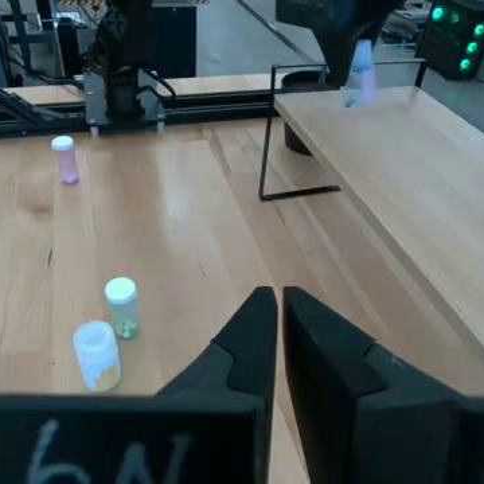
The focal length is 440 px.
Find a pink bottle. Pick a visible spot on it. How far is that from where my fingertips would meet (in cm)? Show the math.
Where the fingertips would meet: at (275, 314), depth ≈ 10.9 cm
Pink bottle: at (62, 143), depth ≈ 56.5 cm
Forward = object depth - fingertip depth = 56.5 - 10.9 = 45.6 cm
Right of the fingertips ≈ -23.3 cm
Down from the fingertips ≈ -14.5 cm
Straight-line distance = √(forward² + right² + down²) = √(45.6² + (-23.3)² + (-14.5)²) = 53.2 cm
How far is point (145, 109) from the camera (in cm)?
73.5
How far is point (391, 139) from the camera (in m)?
0.445
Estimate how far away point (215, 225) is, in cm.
55.8
